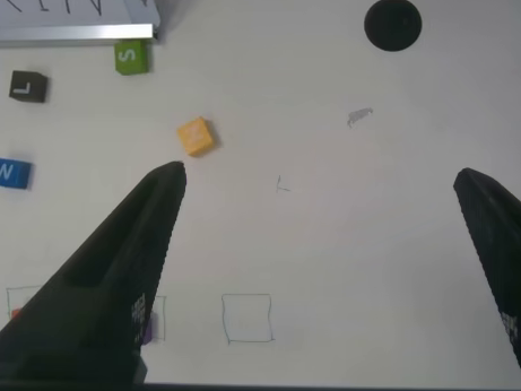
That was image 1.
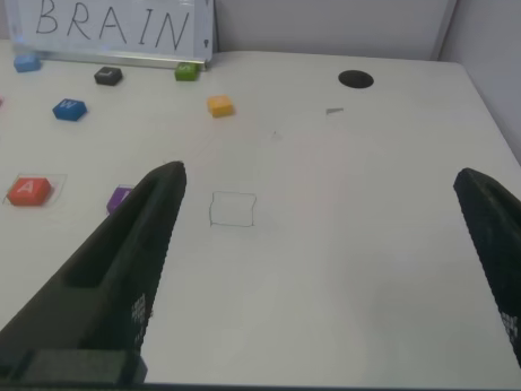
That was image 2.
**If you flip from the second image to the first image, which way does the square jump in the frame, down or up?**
Down

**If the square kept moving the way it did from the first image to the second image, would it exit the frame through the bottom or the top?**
The top

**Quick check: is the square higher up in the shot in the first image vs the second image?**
No

